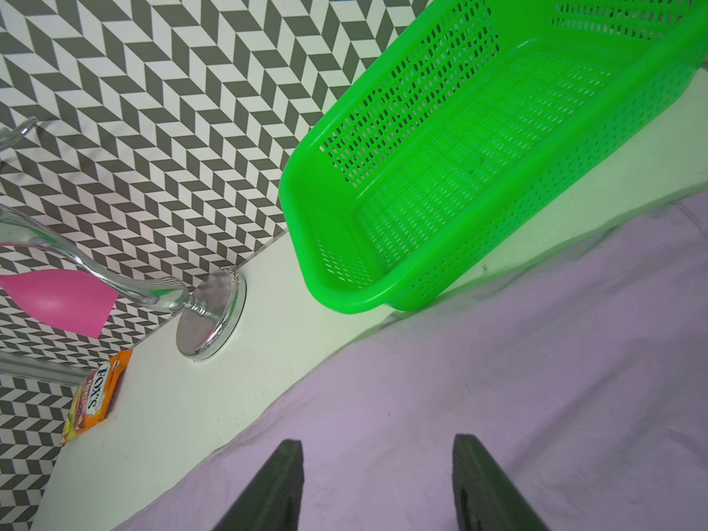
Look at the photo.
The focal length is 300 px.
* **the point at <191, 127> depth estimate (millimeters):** 358
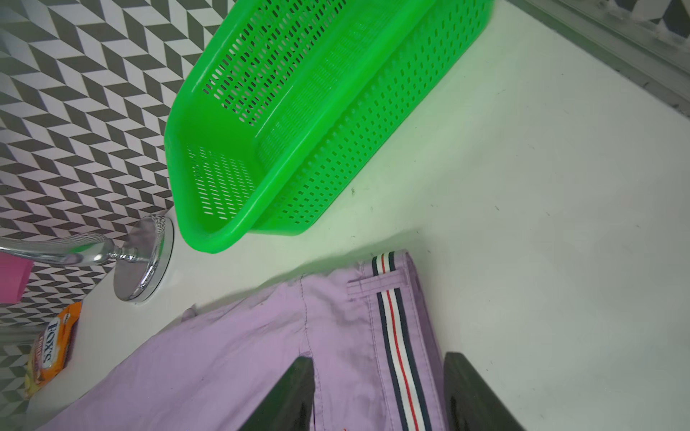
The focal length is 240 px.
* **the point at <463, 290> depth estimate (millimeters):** 177
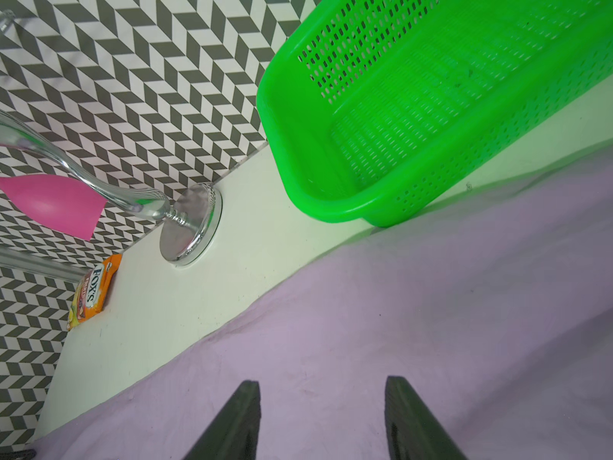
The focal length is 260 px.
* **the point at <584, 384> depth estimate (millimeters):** 147
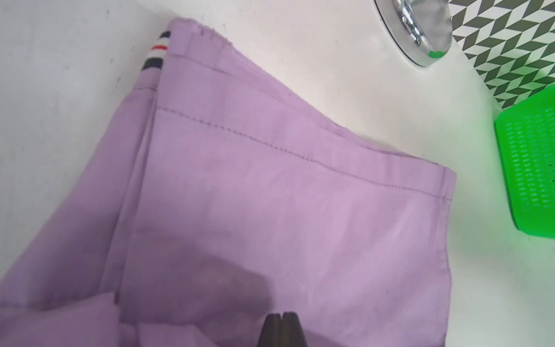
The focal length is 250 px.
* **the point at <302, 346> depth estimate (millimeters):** 74
